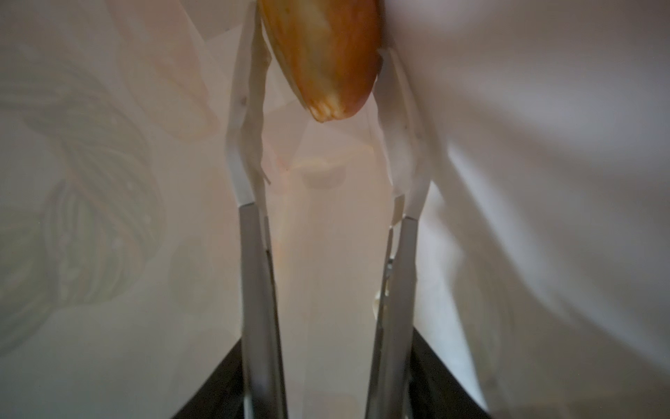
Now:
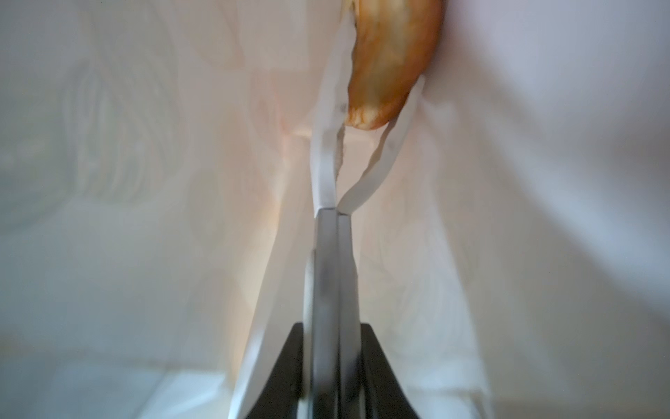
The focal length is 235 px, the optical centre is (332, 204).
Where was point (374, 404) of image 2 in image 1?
on the gripper
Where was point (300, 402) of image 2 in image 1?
moved
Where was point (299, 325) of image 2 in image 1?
moved
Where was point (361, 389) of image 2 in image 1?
on the gripper
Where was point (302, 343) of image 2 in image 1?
on the gripper
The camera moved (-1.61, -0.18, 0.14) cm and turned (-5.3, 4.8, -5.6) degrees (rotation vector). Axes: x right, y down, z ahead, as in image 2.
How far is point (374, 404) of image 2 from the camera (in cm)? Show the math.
Match in image 1: it moves with the camera, so can't triangulate
Depth by eye ~ 6.0 cm
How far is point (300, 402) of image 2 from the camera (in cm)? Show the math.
Match in image 1: it moved, so can't triangulate
Depth by eye ~ 7.0 cm
